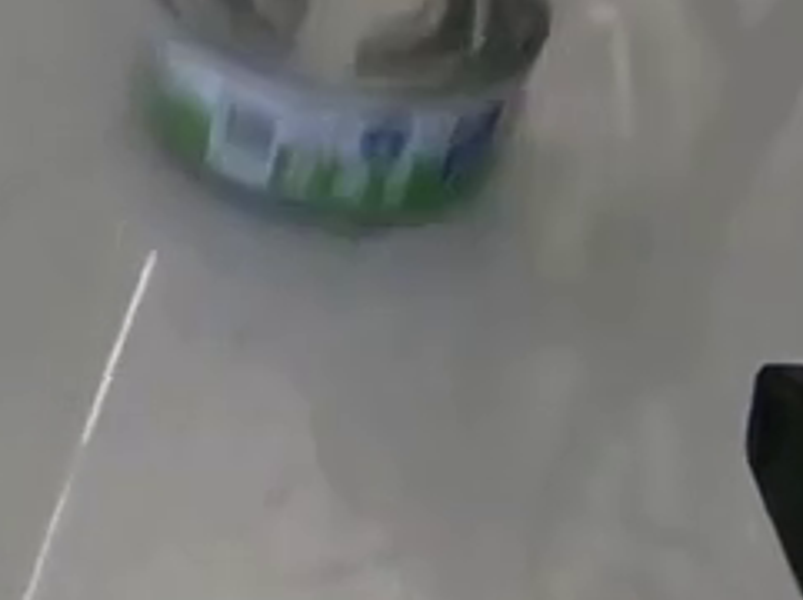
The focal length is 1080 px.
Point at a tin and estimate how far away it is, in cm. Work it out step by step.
Position in the image: (344, 61)
Endpoints: (153, 12), (521, 90)
Size in the image = √((521 − 153)² + (90 − 12)²) = 376 px
Physical size ≈ 7.5 cm
Depth = focal length × physical size ÷ size in the image = 1080 × 7.5 ÷ 376 = 21.5 cm
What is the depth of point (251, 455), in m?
0.184
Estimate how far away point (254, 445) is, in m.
0.185
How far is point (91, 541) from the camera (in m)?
0.169
